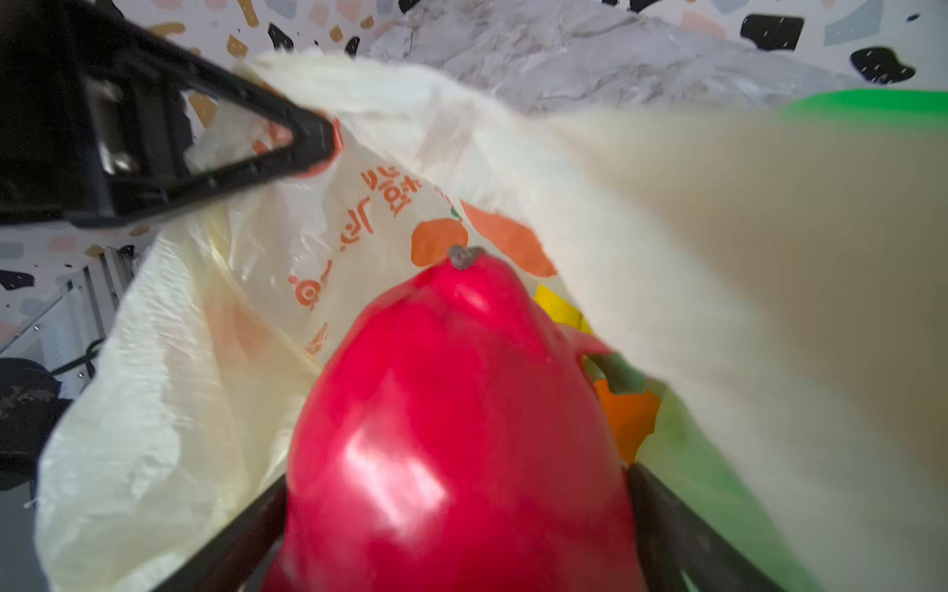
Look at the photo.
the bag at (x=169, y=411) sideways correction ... 11.3 cm to the left
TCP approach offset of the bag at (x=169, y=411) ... 3.4 cm
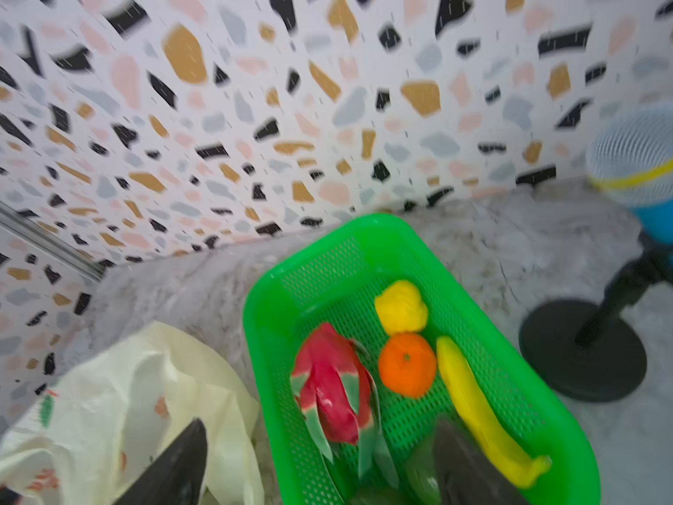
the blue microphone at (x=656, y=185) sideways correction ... 19.3 cm to the right
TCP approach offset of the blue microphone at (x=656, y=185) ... 10.6 cm
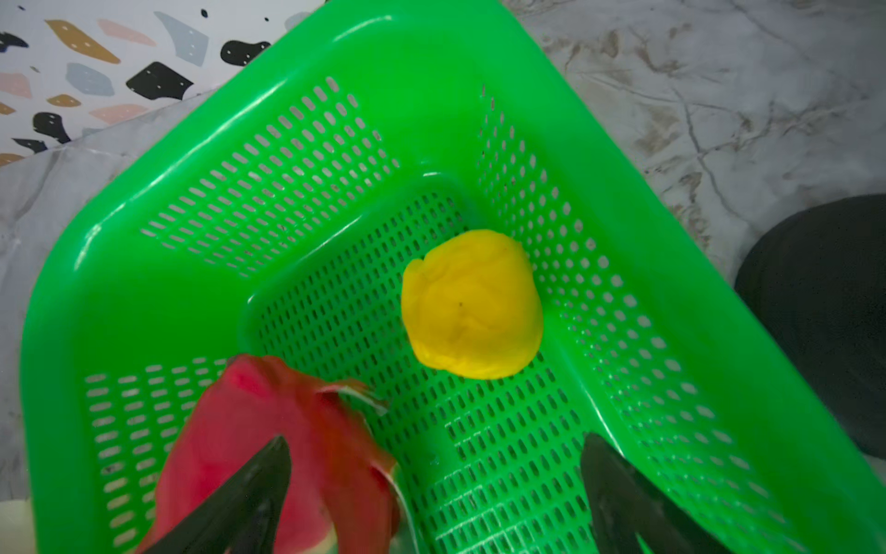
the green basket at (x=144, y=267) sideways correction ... 16.4 cm to the left
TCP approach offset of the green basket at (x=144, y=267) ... 9.9 cm
